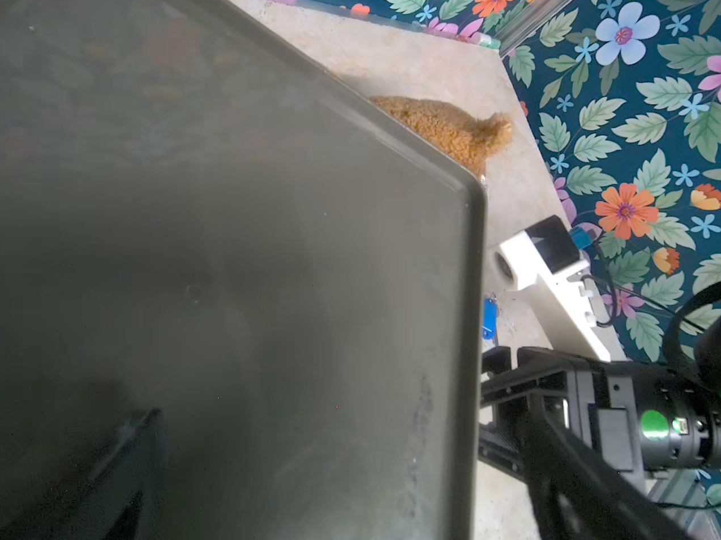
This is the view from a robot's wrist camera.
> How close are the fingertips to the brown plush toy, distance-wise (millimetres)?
approximately 279 millimeters
